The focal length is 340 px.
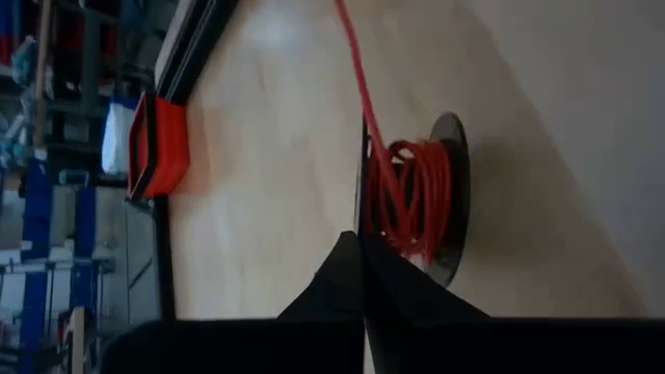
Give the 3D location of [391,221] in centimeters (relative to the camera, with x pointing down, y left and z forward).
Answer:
(1.2, -2.1, 12.7)

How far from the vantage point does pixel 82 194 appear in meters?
4.837

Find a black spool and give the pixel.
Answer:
(449,197)

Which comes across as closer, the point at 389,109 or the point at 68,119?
the point at 389,109

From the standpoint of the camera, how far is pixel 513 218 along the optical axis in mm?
139

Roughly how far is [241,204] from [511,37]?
0.258 metres

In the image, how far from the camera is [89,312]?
1996 millimetres

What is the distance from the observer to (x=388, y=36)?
0.644 feet

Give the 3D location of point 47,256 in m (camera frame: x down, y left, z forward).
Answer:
(0.890, 3.859, 4.461)

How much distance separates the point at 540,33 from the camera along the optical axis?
0.444ft

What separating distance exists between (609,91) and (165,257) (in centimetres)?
51.0

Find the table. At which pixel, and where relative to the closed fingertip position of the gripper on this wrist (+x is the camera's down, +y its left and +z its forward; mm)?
(348, 42), offset (-116, 1, 111)

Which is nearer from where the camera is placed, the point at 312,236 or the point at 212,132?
the point at 312,236

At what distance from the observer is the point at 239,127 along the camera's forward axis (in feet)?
1.101

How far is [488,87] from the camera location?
0.493 ft

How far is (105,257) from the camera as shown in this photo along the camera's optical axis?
15.830ft

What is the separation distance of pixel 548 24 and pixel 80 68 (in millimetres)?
3842

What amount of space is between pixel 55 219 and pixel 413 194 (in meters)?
5.943

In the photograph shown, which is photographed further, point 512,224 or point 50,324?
point 50,324
